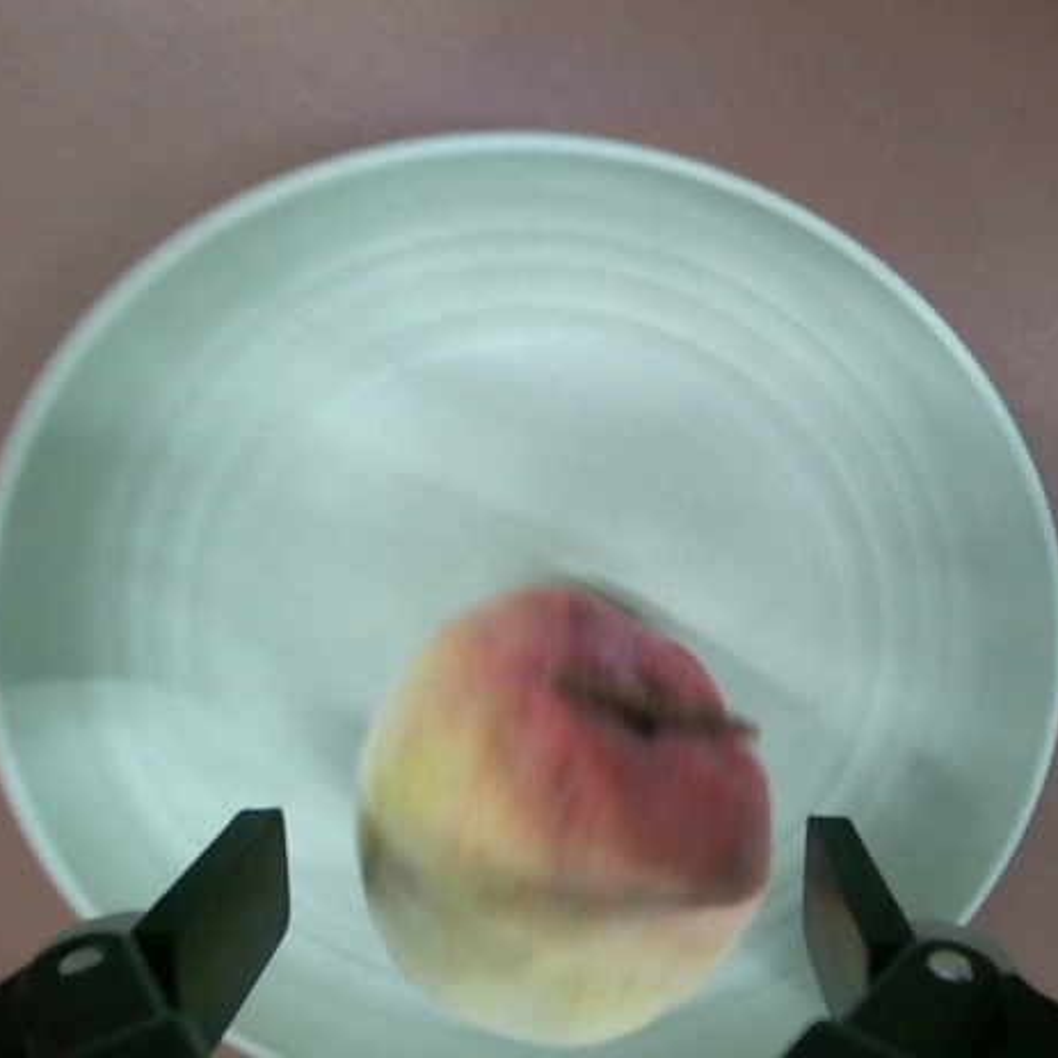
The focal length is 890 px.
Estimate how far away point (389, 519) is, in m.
0.20
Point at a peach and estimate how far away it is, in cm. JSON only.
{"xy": [563, 784], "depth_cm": 14.8}
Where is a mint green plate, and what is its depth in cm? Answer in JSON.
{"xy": [451, 371], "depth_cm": 18.7}
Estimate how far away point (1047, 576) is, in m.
0.18
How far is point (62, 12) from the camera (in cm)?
16.9
